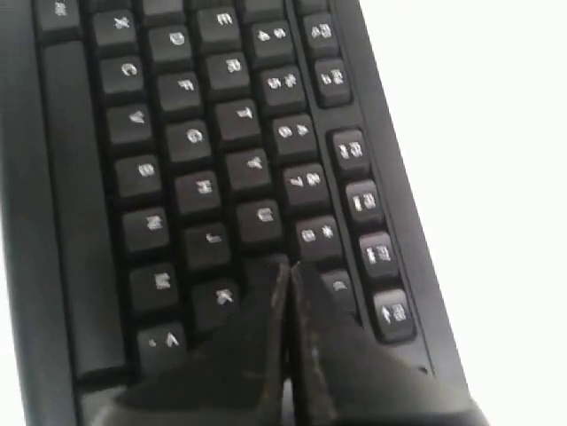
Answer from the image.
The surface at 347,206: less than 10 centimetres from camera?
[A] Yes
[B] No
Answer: [B] No
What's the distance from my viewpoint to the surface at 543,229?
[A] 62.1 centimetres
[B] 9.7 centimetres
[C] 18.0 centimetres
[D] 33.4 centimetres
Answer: [C] 18.0 centimetres
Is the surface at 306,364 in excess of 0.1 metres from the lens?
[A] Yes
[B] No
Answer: [B] No
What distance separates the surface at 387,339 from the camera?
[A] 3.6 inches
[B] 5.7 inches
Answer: [B] 5.7 inches
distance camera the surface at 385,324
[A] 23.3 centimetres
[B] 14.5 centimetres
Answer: [B] 14.5 centimetres
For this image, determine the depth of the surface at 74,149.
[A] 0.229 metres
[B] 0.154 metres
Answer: [B] 0.154 metres
